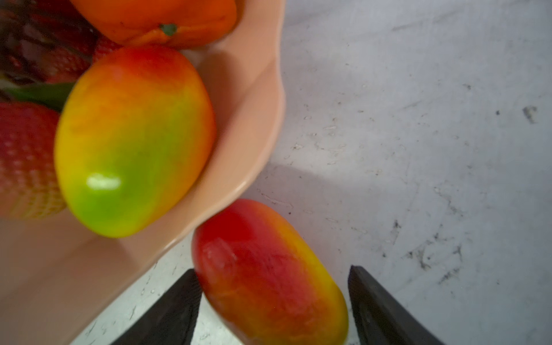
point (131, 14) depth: 6.7 centimeters
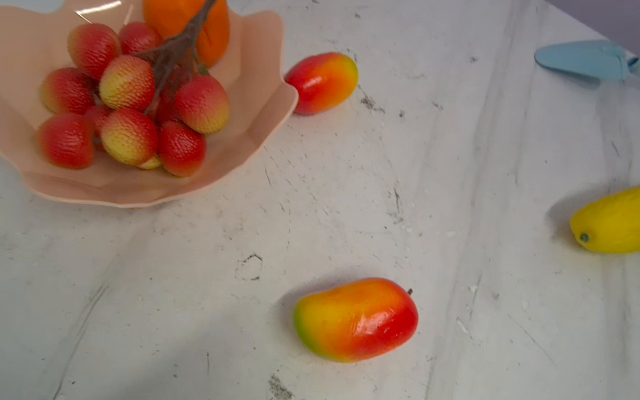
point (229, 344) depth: 23.7 centimeters
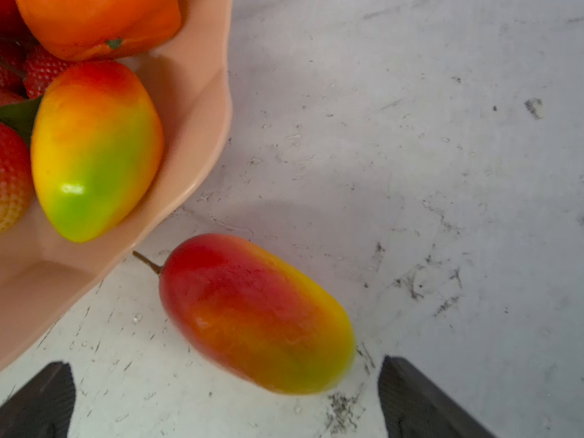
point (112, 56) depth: 12.4 centimeters
